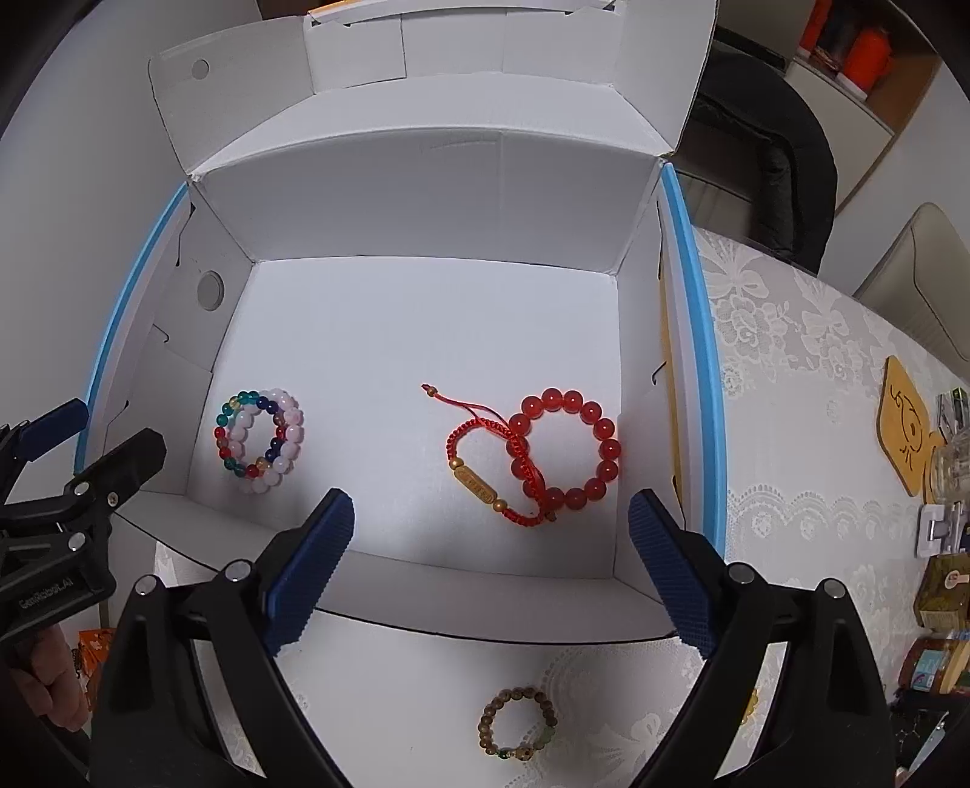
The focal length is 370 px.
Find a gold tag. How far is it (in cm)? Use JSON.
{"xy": [462, 474], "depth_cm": 22.2}
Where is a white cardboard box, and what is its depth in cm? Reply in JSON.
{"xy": [479, 228], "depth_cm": 24.2}
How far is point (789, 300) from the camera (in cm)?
27.4
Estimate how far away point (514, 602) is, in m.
0.144
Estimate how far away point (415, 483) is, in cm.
22.6
